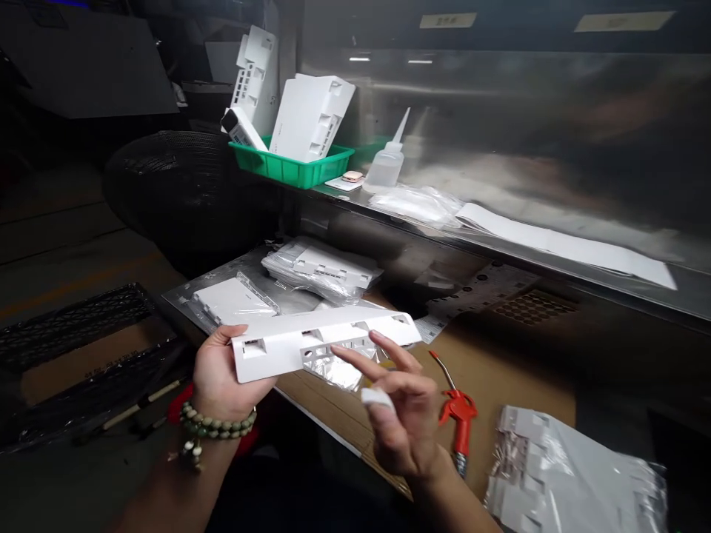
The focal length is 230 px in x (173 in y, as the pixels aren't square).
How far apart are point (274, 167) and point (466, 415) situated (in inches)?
32.49

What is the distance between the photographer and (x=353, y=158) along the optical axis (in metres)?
0.600

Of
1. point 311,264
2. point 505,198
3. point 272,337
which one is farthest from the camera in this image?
point 311,264

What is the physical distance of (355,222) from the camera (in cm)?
81.5

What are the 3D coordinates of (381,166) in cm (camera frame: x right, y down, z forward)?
(4.9, -27.0, 49.5)

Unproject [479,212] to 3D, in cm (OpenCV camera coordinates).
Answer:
(23.3, -13.8, 50.5)

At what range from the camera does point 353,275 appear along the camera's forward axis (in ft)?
2.200

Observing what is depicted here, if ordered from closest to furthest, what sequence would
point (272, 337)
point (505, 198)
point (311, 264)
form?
point (272, 337), point (505, 198), point (311, 264)

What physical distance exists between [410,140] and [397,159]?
9.2 centimetres

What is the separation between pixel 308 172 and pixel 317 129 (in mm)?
103

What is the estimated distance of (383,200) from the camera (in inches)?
19.14

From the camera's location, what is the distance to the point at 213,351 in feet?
0.690

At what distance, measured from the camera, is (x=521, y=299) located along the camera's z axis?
641 millimetres

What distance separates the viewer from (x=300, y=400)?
49.2cm

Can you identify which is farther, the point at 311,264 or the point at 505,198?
the point at 311,264

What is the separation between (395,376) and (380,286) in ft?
2.022

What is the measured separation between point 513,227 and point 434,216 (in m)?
0.135

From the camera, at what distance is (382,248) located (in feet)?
2.726

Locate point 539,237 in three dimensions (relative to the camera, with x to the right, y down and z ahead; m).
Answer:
(0.305, -0.065, 0.465)

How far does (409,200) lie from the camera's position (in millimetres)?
492

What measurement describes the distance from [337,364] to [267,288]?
0.376m

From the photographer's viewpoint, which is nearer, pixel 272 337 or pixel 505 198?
pixel 272 337
